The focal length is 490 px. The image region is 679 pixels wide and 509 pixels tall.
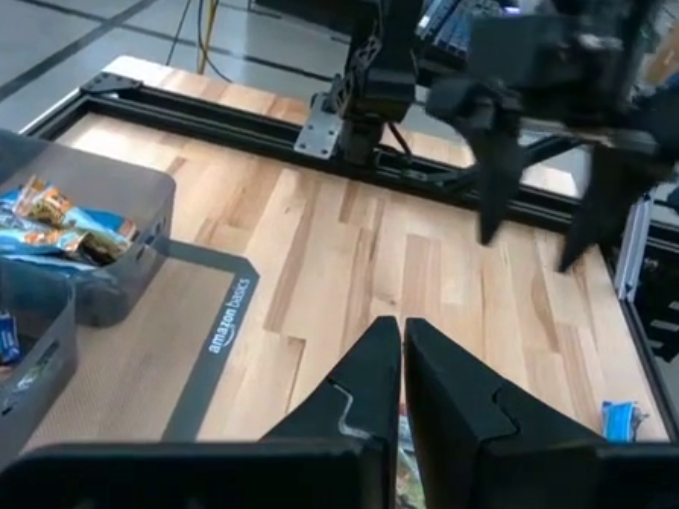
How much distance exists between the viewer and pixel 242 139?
0.661 m

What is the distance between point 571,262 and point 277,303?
0.292m

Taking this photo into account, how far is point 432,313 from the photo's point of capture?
0.519 meters

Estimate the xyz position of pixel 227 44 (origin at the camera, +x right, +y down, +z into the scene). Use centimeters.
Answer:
(-66.2, -123.9, 291.4)

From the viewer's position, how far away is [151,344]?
1.407 feet

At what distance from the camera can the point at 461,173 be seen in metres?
0.650

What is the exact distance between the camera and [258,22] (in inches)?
127.91

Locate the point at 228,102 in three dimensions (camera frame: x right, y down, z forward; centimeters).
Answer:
(-16.8, -23.1, 75.1)

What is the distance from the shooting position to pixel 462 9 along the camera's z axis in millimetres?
1011

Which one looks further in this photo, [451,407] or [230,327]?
[230,327]

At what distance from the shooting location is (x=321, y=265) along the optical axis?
0.539 metres

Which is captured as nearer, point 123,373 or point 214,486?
point 214,486

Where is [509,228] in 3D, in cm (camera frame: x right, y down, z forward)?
(23.0, -3.5, 65.8)

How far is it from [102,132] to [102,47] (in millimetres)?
2345

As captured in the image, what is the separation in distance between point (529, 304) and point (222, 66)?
8.359 feet

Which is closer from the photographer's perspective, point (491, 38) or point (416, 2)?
point (491, 38)

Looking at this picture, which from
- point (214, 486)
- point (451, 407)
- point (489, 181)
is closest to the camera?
point (214, 486)

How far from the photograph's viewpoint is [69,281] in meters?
0.368

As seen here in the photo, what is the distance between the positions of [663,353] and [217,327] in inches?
28.37

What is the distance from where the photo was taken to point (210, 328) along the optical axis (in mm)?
452

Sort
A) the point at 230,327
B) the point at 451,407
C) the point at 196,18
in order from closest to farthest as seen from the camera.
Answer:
1. the point at 451,407
2. the point at 230,327
3. the point at 196,18

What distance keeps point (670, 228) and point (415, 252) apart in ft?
1.345

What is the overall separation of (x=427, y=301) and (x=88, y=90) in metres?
0.525
